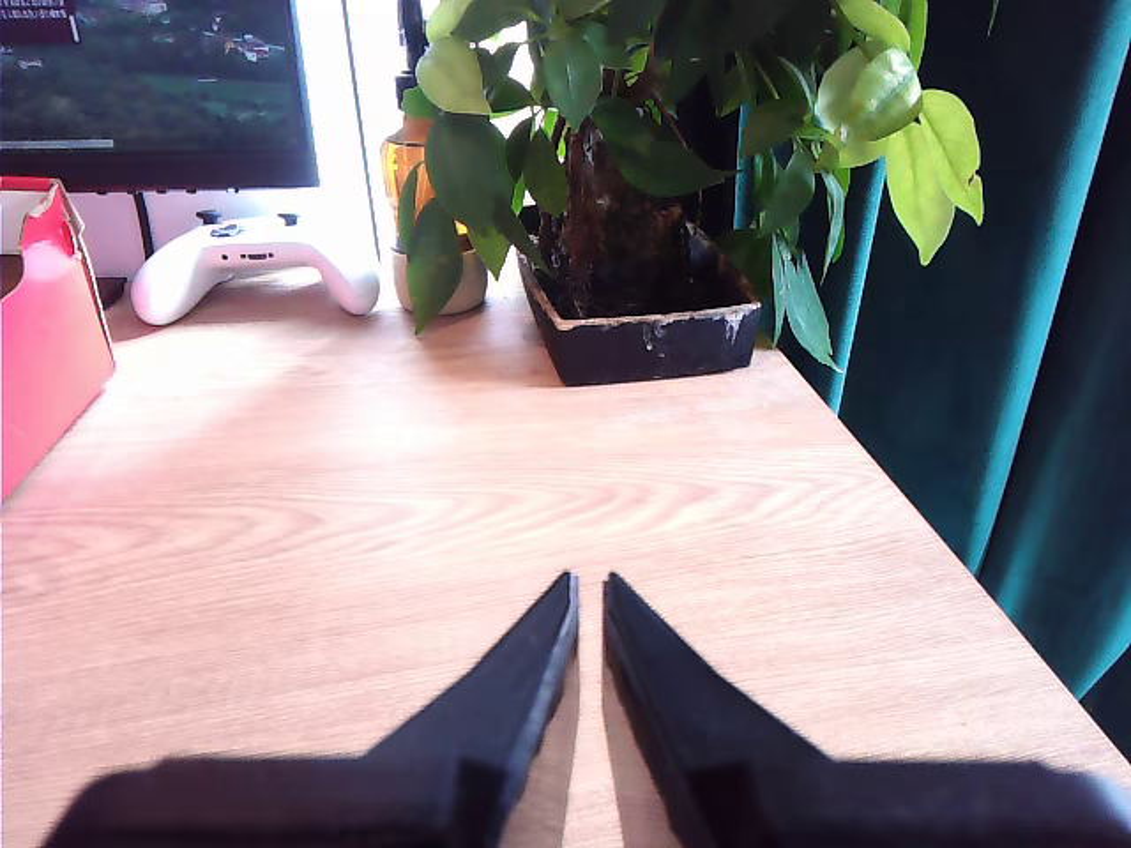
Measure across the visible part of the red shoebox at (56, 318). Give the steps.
Actual span ≈ 12.9 cm
Endpoints: (54, 180), (58, 439)
Span in pixels = sqrt((58 - 54)^2 + (439 - 180)^2) = 259 px
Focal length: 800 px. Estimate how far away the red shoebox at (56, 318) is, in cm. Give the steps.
Depth = focal length * actual span / span in pixels = 800 * 12.9 / 259 = 39.8 cm
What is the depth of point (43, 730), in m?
0.262
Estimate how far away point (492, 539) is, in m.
0.343
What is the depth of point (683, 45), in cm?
38.8
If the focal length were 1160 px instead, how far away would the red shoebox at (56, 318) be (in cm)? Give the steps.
Depth = focal length * actual span / span in pixels = 1160 * 12.9 / 259 = 57.8 cm
